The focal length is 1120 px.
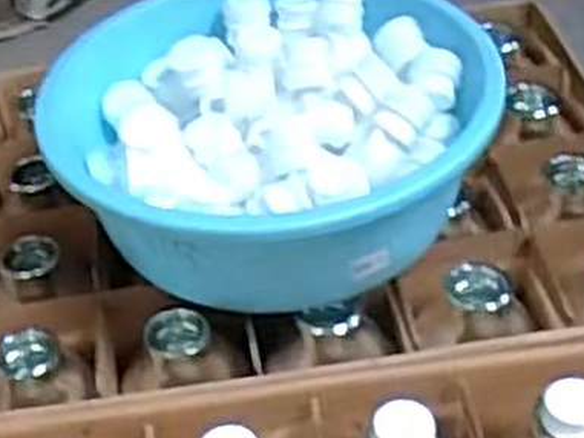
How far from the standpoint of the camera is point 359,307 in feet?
2.92

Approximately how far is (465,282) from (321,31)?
267 millimetres

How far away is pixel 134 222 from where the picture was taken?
0.80 meters

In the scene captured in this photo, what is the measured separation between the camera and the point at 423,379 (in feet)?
2.70

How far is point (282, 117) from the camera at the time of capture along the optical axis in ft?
3.05

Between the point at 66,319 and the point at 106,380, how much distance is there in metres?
0.10

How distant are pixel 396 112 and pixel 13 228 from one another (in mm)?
379

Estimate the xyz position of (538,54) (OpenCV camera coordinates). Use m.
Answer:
(0.267, -0.178, 1.212)

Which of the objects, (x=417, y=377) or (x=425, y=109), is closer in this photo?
(x=417, y=377)

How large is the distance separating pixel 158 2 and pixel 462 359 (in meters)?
0.42

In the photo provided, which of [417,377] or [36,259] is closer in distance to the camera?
[417,377]

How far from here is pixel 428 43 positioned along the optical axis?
3.140 feet

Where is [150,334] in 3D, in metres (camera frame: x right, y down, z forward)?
(-0.110, 0.090, 0.870)

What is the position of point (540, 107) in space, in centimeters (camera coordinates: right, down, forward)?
(24.1, -10.8, 108.7)

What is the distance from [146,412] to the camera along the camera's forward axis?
2.719ft

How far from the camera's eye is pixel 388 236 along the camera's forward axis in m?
0.85

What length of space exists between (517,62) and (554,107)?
0.12 meters

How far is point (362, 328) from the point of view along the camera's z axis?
0.89 m

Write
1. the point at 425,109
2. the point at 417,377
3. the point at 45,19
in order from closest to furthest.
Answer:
the point at 417,377 < the point at 425,109 < the point at 45,19

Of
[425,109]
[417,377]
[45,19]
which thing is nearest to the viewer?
[417,377]

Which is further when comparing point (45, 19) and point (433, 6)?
point (45, 19)

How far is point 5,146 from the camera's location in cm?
116.2

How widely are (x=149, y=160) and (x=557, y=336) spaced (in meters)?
0.35
